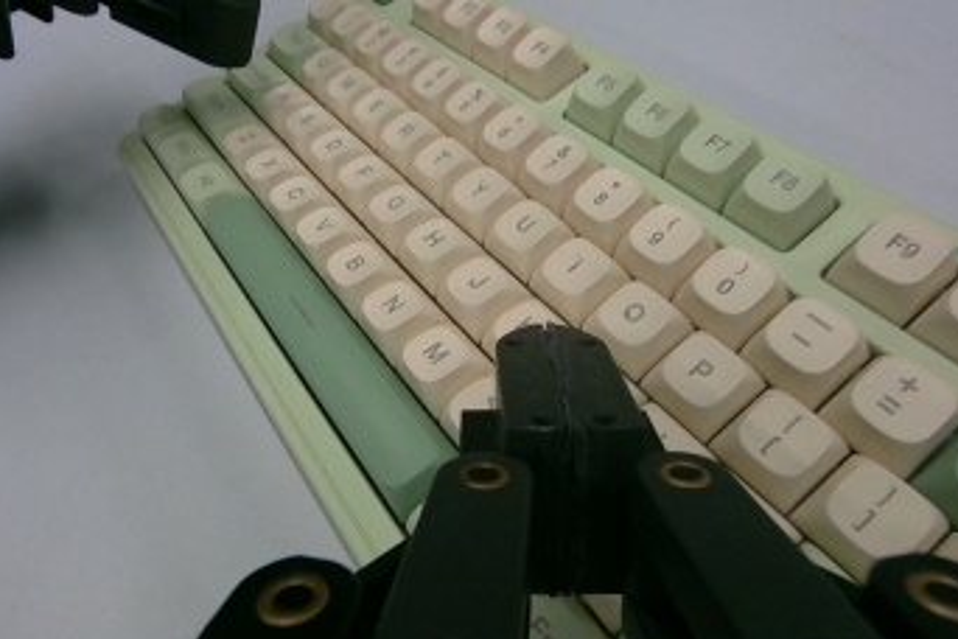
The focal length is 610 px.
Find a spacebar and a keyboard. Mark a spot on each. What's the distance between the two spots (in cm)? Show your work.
Spacebar: pixel (399, 444), depth ≈ 12.8 cm
Keyboard: pixel (438, 183), depth ≈ 16.8 cm
Difference in the image plane ≈ 6.5 cm
Depth difference = 16.8 − 12.8 = 4.0 cm
Total distance = √(difference in the image plane² + depth difference²) = √(6.5² + 4.0²) = 7.6 cm
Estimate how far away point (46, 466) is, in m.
0.18
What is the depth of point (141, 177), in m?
0.21
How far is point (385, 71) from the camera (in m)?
0.20
